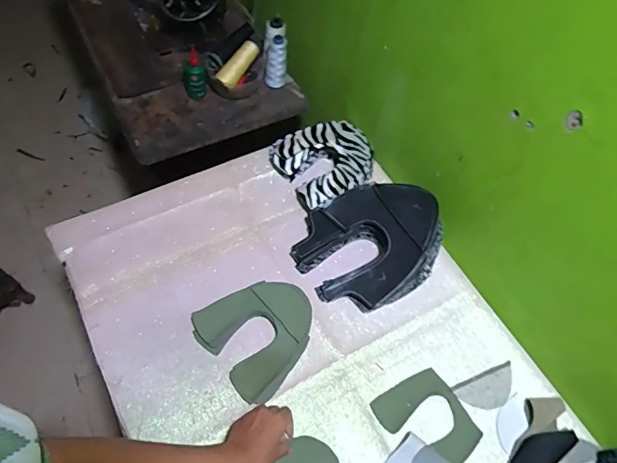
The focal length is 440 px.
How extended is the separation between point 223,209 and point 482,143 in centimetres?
44.4

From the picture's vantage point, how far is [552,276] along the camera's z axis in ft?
2.254

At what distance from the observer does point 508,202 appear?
68.4 cm

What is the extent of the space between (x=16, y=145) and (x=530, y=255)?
1893mm

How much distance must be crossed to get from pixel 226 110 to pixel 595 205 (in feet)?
2.276

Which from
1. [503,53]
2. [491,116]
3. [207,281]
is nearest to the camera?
[503,53]

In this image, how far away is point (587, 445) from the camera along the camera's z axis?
0.666 metres

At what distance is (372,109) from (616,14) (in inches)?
18.04

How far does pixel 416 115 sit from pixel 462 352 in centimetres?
39.1

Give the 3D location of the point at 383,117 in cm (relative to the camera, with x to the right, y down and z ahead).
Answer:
(14.0, -21.5, 85.1)

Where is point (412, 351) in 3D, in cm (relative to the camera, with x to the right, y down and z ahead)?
(16.3, 19.1, 72.5)

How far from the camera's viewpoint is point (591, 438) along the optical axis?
2.225ft

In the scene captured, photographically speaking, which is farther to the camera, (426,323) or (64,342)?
(64,342)

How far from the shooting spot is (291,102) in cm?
98.4

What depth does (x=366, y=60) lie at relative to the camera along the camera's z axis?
33.29 inches

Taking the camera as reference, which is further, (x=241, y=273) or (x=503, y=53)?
(x=241, y=273)

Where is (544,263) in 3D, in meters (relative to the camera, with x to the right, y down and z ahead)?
(0.346, 0.047, 0.690)

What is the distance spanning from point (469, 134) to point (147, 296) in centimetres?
56.4

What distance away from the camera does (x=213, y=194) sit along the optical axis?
2.703 ft

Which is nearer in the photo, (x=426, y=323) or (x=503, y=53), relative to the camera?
(x=503, y=53)

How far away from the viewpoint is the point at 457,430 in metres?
0.668

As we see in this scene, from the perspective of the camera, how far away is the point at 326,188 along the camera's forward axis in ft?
2.628

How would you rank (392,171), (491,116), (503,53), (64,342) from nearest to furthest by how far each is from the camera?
(503,53) < (491,116) < (392,171) < (64,342)
